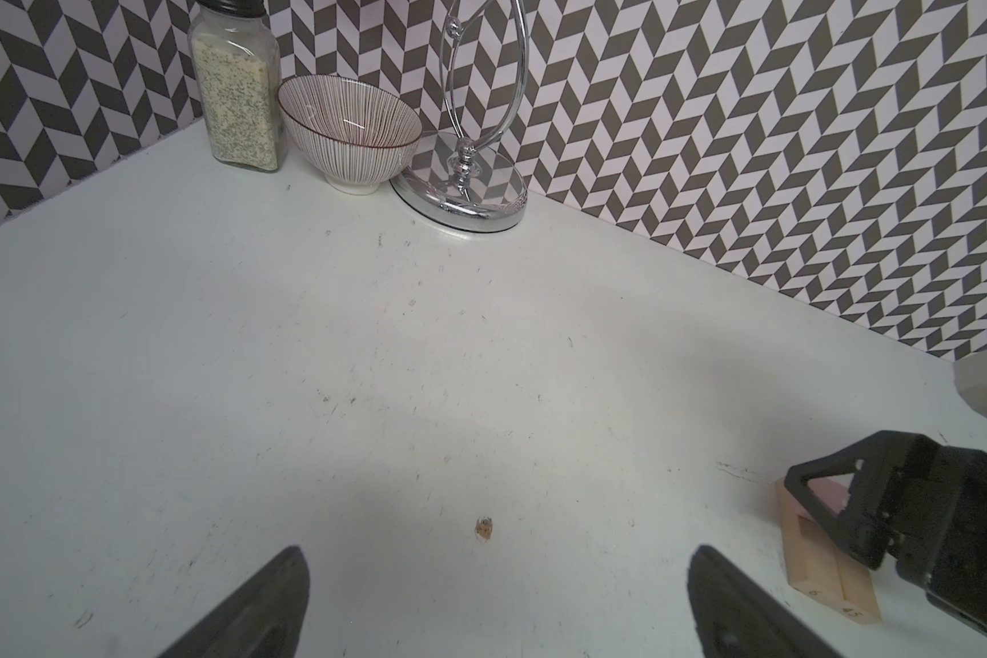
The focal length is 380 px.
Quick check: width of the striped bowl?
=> 11.8 cm
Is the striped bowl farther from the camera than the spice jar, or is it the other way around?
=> The striped bowl
